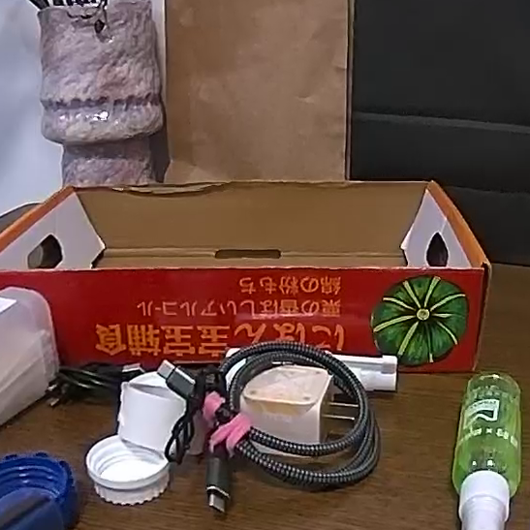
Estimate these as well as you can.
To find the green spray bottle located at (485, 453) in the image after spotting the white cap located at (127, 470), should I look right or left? right
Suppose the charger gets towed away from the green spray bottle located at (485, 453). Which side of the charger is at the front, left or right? left
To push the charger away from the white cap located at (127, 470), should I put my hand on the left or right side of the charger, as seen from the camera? left
